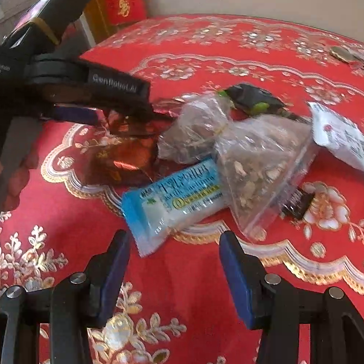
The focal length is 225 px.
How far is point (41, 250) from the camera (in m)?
0.165
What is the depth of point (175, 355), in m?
0.108
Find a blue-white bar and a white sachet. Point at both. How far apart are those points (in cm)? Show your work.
Blue-white bar: pixel (176, 196), depth ≈ 15.1 cm
White sachet: pixel (341, 137), depth ≈ 13.6 cm
Offset in the image plane ≈ 13.6 cm
Depth offset = 15.1 - 13.6 = 1.5 cm
Straight-line distance = √(offset in the image plane² + depth offset²) = √(13.6² + 1.5²) = 13.7 cm
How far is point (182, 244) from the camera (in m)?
0.152
